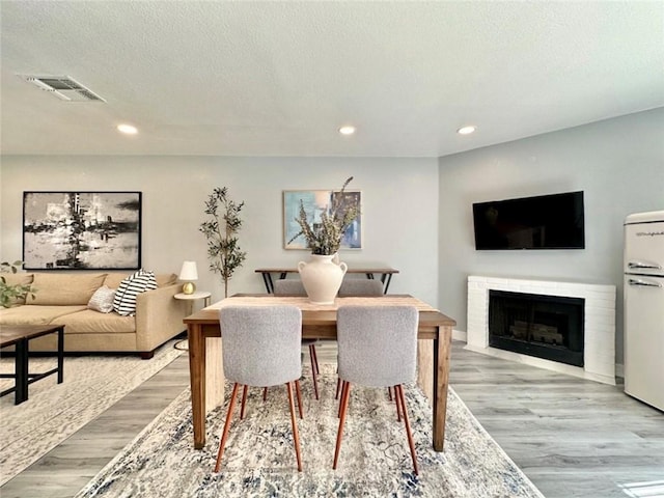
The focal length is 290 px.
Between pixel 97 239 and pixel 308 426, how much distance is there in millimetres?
3926

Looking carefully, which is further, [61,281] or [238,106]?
[61,281]

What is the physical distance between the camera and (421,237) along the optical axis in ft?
13.5

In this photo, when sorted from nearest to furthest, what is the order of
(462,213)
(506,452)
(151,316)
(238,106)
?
(506,452), (238,106), (151,316), (462,213)

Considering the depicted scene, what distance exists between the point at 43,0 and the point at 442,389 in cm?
296

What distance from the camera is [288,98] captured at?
8.02 feet

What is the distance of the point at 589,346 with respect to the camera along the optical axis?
2803mm

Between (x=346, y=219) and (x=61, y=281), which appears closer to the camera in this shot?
(x=346, y=219)

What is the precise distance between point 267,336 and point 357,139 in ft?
8.64

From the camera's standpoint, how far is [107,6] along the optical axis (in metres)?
1.52

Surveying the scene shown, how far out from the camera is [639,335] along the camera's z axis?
7.54ft

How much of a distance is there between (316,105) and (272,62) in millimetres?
654

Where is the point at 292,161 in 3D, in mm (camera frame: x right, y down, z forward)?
(-562, -1234, 4117)

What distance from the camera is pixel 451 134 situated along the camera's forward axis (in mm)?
3260

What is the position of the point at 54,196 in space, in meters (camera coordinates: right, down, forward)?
(-3.80, -0.72, 4.01)

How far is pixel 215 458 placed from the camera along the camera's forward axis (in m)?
1.66

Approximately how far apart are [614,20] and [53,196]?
5900 millimetres

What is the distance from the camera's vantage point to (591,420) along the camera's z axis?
206 cm

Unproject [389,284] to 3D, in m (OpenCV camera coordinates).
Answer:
(0.81, 0.50, 4.11)

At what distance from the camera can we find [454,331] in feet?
12.9

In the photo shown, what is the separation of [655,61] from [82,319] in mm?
5299

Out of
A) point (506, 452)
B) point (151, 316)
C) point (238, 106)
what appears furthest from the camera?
point (151, 316)
